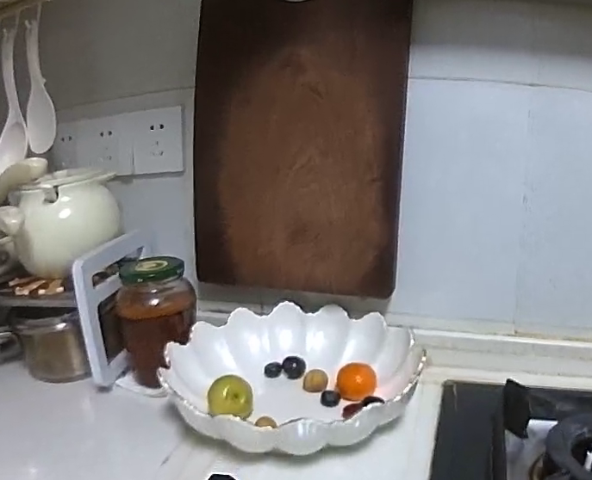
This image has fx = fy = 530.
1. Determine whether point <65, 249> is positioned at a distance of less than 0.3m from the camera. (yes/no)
No
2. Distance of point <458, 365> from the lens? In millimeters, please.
639mm
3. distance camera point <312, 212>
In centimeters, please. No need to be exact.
64cm
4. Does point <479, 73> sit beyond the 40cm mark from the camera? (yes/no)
Yes
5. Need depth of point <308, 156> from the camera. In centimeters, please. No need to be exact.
63cm
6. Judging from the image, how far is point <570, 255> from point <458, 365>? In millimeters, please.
200mm
